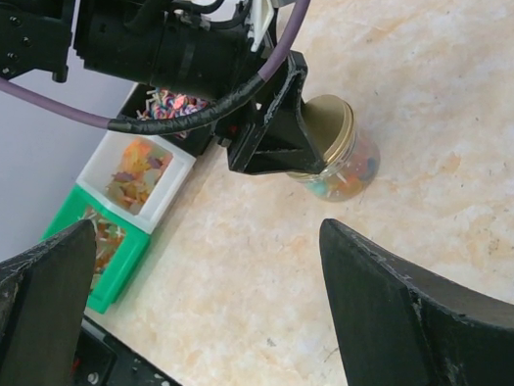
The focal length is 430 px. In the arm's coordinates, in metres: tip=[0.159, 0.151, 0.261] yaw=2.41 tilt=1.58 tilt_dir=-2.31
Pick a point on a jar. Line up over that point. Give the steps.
Jar: pixel (349, 150)
Going straight down, the gripper lands at: (444, 376)
Gap right in the image ≈ -0.001 m
Gap up in the image ≈ 0.171 m
Image right, in the arm's axes = (cos(yaw), sin(yaw)) = (cos(2.41), sin(2.41)) = (-0.744, 0.668)
Image up, in the arm's axes = (-sin(yaw), cos(yaw)) = (-0.668, -0.744)
Move = gap right × image right + gap up × image up = -0.001 × (-0.744, 0.668) + 0.171 × (-0.668, -0.744) = (-0.113, -0.128) m
Goal = tip + move = (0.159, 0.151) + (-0.113, -0.128) = (0.046, 0.023) m
Length of the move = √((-0.113)² + (-0.128)²) = 0.171 m
Lined up already (within 0.02 m)? 0.171 ≥ 0.02, so no
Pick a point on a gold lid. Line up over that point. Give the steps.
Gold lid: pixel (326, 111)
Going straight down, the gripper lands at: (444, 376)
Gap right in the image ≈ -0.006 m
Gap up in the image ≈ 0.207 m
Image right, in the arm's axes = (cos(yaw), sin(yaw)) = (cos(2.41), sin(2.41)) = (-0.744, 0.668)
Image up, in the arm's axes = (-sin(yaw), cos(yaw)) = (-0.668, -0.744)
Move = gap right × image right + gap up × image up = -0.006 × (-0.744, 0.668) + 0.207 × (-0.668, -0.744) = (-0.134, -0.158) m
Goal = tip + move = (0.159, 0.151) + (-0.134, -0.158) = (0.025, -0.007) m
Length of the move = √((-0.134)² + (-0.158)²) = 0.207 m
Lined up already (within 0.02 m)? 0.207 ≥ 0.02, so no
